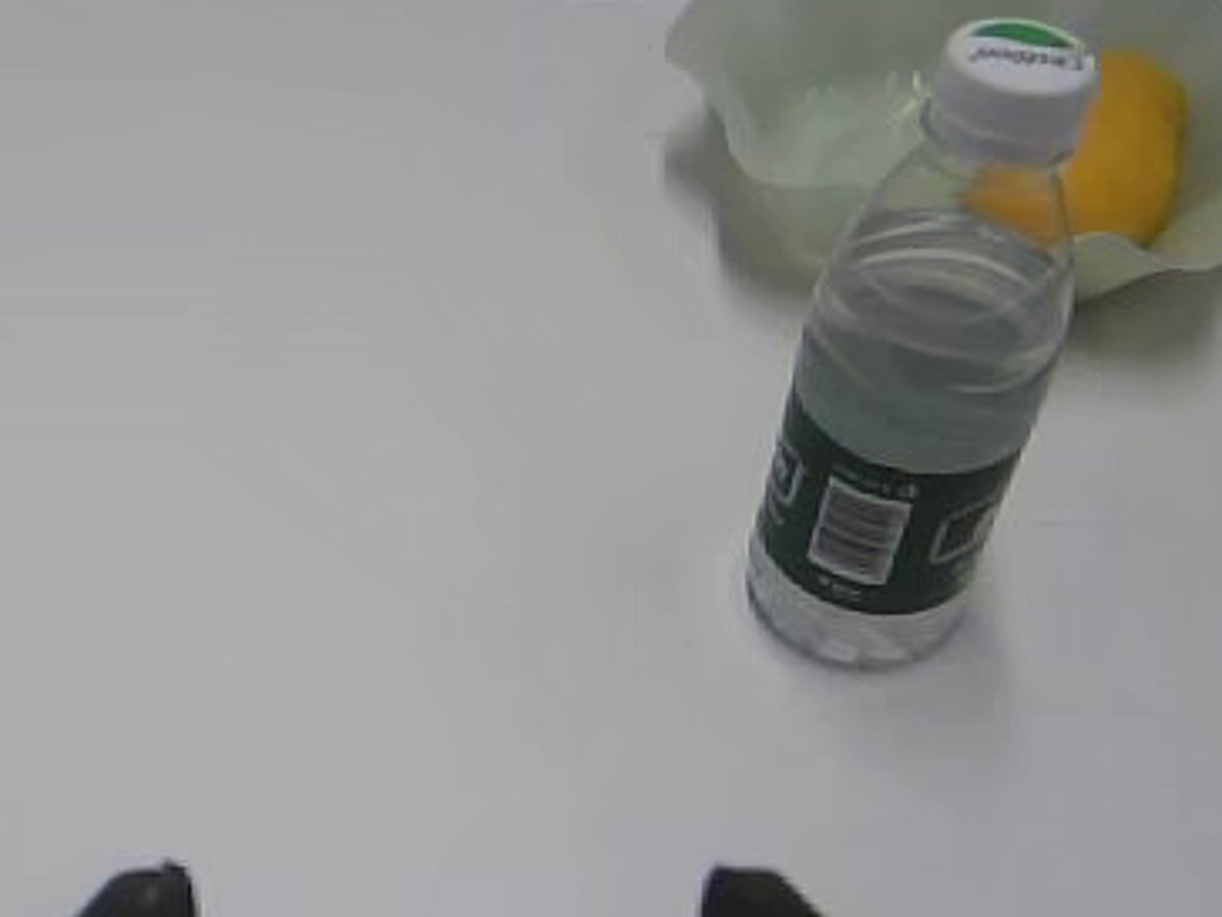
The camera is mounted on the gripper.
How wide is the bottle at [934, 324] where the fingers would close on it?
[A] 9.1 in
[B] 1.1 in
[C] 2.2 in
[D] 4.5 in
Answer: [C] 2.2 in
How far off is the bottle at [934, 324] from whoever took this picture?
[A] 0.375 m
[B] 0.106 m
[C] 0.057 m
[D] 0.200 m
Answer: [A] 0.375 m
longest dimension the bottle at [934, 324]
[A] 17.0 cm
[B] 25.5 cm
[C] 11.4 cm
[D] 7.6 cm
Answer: [A] 17.0 cm
